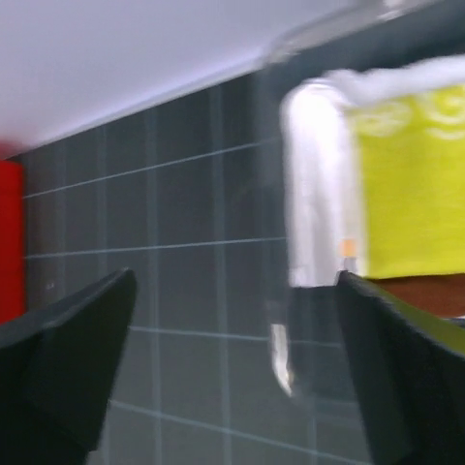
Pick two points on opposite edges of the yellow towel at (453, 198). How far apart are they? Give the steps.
Physical size: about 12.6 cm
Edges: (450, 88), (456, 272)
Size in pixels = sqrt((456 - 450)^2 + (272 - 88)^2) = 184 px
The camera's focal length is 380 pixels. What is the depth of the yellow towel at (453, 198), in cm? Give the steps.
Depth = focal length * physical size / size in pixels = 380 * 12.6 / 184 = 26.0 cm
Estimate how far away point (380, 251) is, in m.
0.274
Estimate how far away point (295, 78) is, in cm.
39.7
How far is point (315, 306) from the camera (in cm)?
38.0
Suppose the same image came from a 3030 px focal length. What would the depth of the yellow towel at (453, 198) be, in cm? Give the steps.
Depth = focal length * physical size / size in pixels = 3030 * 12.6 / 184 = 207.5 cm
